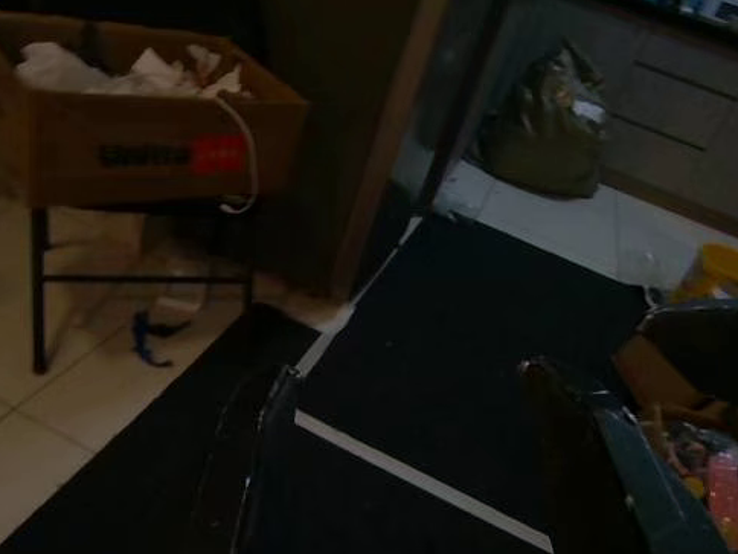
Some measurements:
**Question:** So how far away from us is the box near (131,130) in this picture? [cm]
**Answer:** 89.2 cm

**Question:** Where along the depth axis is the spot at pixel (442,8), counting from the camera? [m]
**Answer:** 1.140 m

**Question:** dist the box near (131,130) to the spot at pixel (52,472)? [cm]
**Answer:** 53.5 cm

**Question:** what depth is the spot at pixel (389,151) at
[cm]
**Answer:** 128.2 cm

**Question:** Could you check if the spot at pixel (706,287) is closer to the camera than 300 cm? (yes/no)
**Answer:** Yes

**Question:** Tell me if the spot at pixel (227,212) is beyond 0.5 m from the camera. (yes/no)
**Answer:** Yes

